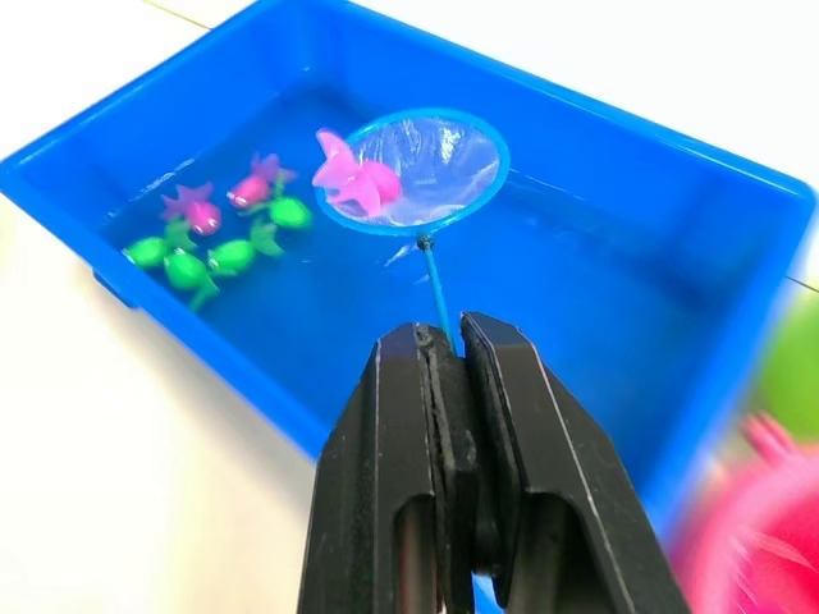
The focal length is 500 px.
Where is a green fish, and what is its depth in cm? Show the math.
Location: (228, 259)
Endpoints: (207, 263), (275, 235)
Size in the image = √((275 − 207)² + (263 − 235)²) = 74 px
Physical size ≈ 3.7 cm
Depth = focal length × physical size ÷ size in the image = 500 × 3.7 ÷ 74 = 25.0 cm
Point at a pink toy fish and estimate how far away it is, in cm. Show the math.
Location: (192, 204)
Endpoints: (162, 213), (217, 208)
Size in the image = √((217 − 162)² + (213 − 208)²) = 55 px
Physical size ≈ 3.1 cm
Depth = focal length × physical size ÷ size in the image = 500 × 3.1 ÷ 55 = 28.2 cm
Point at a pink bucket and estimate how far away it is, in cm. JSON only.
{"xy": [726, 540], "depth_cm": 15.7}
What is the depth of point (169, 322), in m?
0.188
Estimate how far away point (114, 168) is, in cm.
26.6
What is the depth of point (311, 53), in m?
0.304
